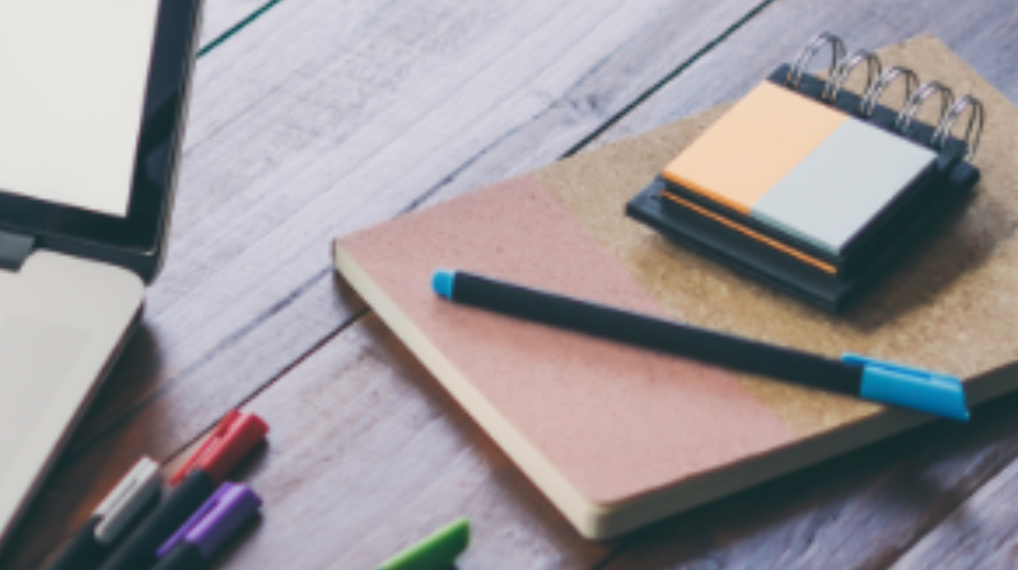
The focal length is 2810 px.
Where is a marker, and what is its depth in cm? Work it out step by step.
Position in the image: (711, 347)
Opposite edges: (432, 278), (963, 403)
Span in the image = sqrt((963 - 432)**2 + (403 - 278)**2) = 546 px
Real span ~ 15.4 cm
Depth = focal length * real span / span in the image = 2810 * 15.4 / 546 = 79.3 cm
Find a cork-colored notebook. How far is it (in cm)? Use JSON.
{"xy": [729, 424], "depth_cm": 78.1}
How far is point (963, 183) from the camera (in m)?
0.83
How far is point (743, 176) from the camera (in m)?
0.83
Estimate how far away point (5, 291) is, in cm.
81.8
